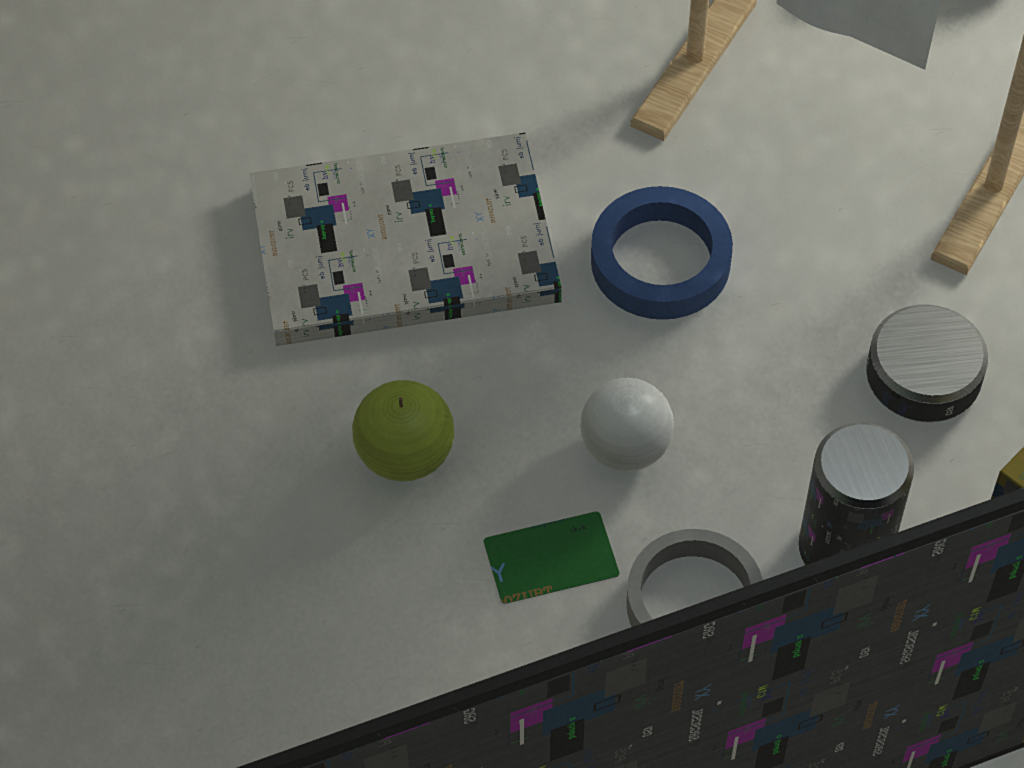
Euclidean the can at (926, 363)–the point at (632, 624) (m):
0.29
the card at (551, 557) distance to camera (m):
1.72
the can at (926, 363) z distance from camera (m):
1.76
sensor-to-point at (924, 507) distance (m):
1.74
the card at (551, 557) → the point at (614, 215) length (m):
0.28
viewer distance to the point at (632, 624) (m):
1.69
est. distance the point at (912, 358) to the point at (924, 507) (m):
0.11
